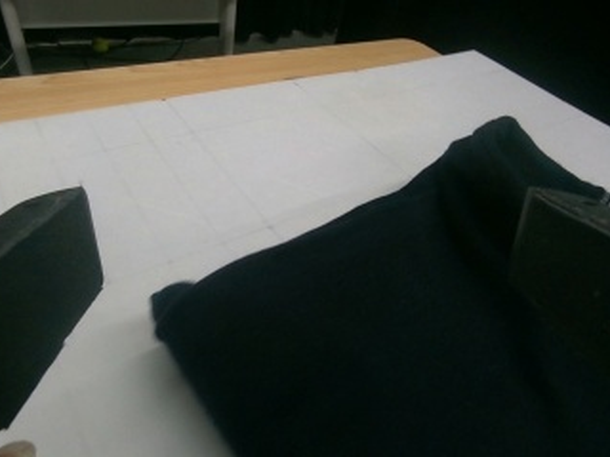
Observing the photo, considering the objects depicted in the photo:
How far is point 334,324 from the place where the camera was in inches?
7.03

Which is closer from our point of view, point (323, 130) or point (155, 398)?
point (155, 398)

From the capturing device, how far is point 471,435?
0.536 ft

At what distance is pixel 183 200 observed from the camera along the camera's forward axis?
23.6 centimetres

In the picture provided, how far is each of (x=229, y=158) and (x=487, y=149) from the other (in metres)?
0.156

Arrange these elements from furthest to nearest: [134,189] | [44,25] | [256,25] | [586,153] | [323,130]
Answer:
[256,25] → [44,25] → [586,153] → [323,130] → [134,189]

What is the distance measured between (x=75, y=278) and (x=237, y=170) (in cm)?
19.6

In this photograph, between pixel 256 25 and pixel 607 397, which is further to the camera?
pixel 256 25

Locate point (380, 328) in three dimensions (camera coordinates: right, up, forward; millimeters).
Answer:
(33, -44, 184)

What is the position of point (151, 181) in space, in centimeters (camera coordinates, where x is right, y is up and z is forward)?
(-9.2, 2.8, 24.1)

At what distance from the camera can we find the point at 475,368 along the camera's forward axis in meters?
0.183

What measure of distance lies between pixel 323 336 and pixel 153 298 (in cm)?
7.3

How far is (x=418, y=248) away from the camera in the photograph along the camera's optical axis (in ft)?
0.714

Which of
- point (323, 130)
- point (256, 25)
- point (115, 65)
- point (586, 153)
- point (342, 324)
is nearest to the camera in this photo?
point (342, 324)

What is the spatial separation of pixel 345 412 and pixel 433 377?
0.043 m

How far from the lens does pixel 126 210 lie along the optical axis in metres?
0.221

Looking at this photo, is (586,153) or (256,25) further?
(256,25)

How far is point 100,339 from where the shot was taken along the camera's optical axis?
167mm

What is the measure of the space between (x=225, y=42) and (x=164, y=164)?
5.039 feet

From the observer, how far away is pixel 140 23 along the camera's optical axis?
4.671 feet

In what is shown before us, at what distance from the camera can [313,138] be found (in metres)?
0.312

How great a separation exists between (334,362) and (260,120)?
206 mm

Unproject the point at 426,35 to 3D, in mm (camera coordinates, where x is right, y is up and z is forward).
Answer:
(313, 504, 1086)
